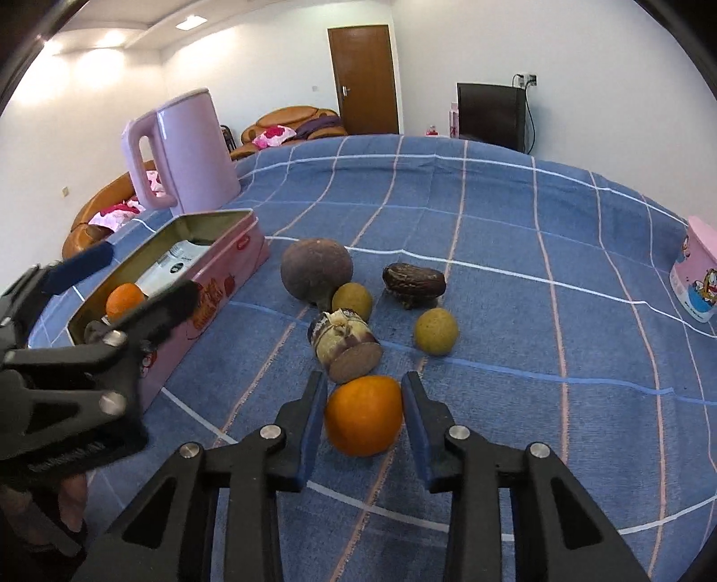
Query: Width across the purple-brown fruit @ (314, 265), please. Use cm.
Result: Close to 4.4 cm.
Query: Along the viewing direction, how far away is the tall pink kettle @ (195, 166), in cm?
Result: Depth: 33.0 cm.
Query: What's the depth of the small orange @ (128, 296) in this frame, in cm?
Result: 19.1 cm or so.
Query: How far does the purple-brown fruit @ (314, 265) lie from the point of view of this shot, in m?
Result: That's 0.169 m.
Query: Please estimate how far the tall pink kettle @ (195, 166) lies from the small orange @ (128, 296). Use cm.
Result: About 25.4 cm apart.
